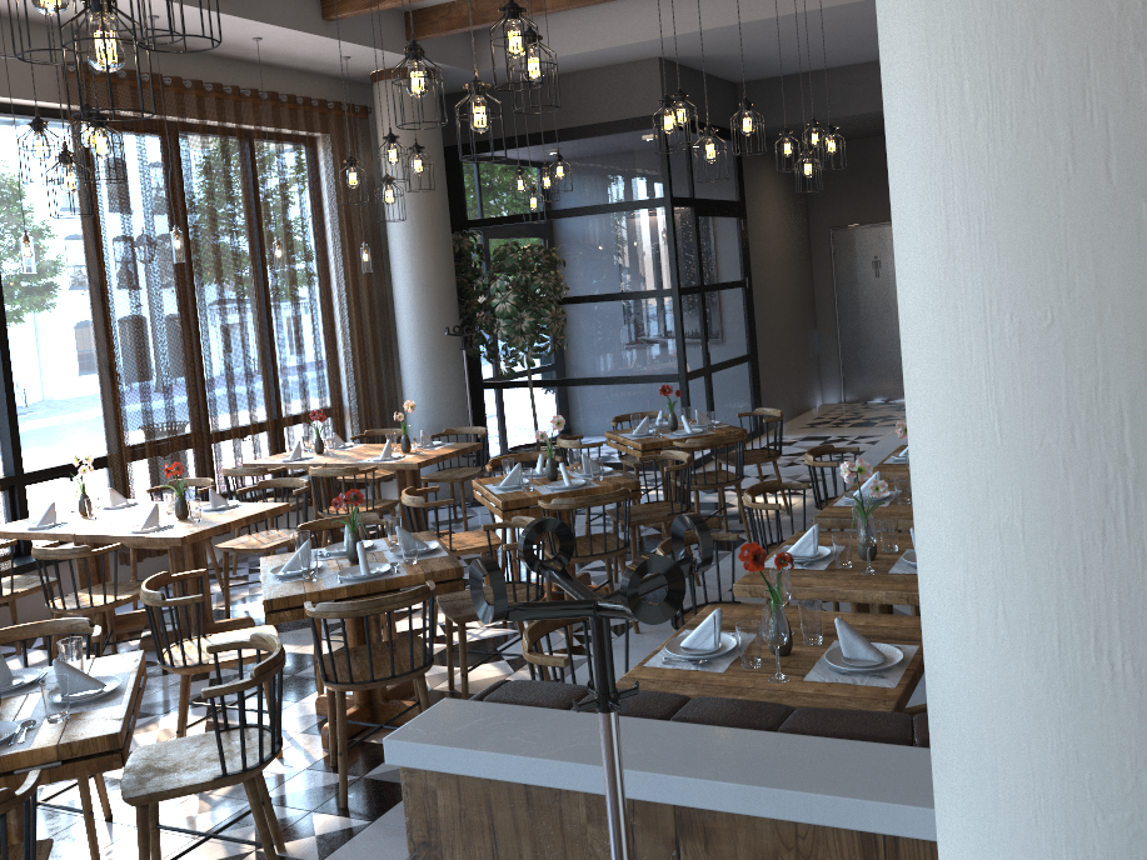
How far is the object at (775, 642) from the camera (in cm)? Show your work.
Edges: (770, 603), (776, 682)
True size ≈ 23.4 cm
Apparent size = √((776 - 770)² + (682 - 603)²) = 79 px
Focal length ≈ 1110 px
Depth = focal length · true size / apparent size = 1110 · 23.4 / 79 = 328.8 cm
